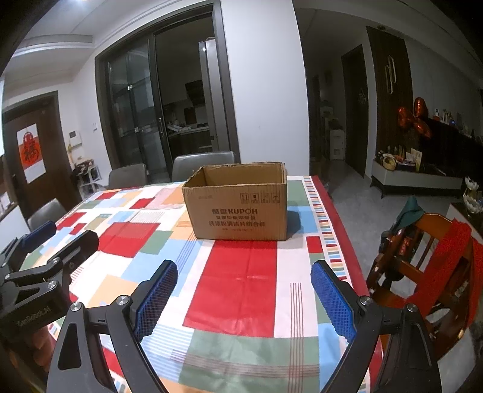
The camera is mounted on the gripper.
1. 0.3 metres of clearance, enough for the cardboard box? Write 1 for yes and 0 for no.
1
